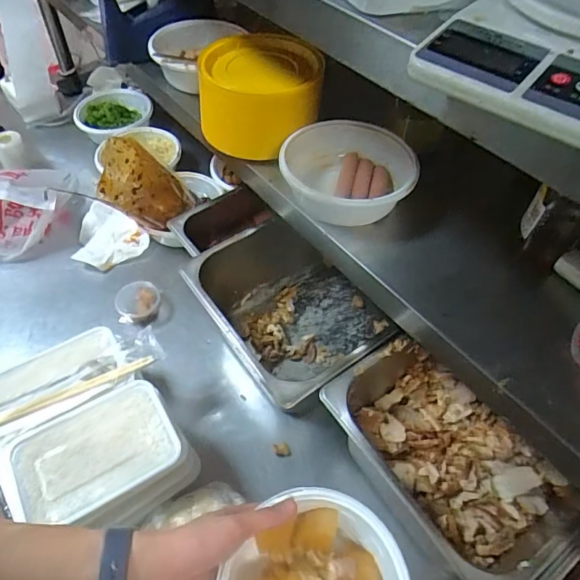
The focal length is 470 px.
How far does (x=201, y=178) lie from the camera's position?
3.043 feet

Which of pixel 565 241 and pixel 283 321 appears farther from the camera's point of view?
pixel 283 321

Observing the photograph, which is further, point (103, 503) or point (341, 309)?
point (341, 309)

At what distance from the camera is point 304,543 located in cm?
45.5

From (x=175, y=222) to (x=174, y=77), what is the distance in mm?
232

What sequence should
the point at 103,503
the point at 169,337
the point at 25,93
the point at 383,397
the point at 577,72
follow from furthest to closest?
the point at 25,93, the point at 169,337, the point at 383,397, the point at 103,503, the point at 577,72

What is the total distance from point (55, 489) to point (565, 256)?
0.61m

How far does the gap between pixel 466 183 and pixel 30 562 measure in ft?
1.93

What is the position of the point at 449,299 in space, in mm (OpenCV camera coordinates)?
(181, 11, 531)

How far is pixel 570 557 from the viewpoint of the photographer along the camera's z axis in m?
0.44

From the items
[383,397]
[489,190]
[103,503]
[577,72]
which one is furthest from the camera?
[383,397]

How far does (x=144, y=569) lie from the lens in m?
0.38

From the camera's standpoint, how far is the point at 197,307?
2.555 feet

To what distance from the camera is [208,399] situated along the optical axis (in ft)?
2.29

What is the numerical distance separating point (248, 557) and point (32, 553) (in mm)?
192

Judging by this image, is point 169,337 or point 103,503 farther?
point 169,337

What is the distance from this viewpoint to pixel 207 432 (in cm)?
67.3

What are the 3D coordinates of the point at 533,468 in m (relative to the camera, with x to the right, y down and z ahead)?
(0.295, 0.217, 0.567)

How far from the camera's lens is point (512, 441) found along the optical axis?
578mm

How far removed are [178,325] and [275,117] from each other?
14.03 inches

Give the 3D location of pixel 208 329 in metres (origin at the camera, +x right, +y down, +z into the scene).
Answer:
(-0.132, 0.064, 0.758)

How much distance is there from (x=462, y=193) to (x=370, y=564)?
43.6 centimetres

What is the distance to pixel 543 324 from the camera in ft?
1.71
